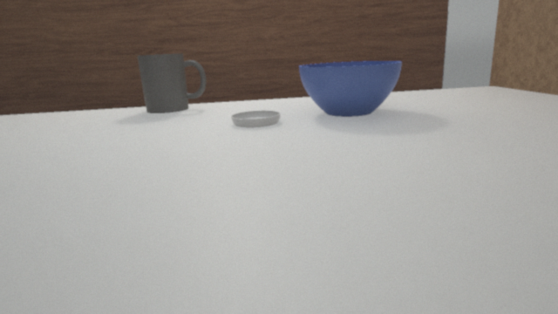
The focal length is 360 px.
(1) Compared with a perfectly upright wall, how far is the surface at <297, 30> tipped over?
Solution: 0°
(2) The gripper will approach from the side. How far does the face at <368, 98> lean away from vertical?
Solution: 34°
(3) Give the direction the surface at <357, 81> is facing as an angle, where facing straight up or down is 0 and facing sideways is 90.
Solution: 74°
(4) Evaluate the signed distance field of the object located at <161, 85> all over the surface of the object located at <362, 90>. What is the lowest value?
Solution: 7.9 in
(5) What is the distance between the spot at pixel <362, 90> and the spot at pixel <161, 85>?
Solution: 14.1 in
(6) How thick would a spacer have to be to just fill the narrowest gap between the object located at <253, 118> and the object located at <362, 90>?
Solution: 2.2 in
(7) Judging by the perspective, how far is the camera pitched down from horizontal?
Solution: 16°
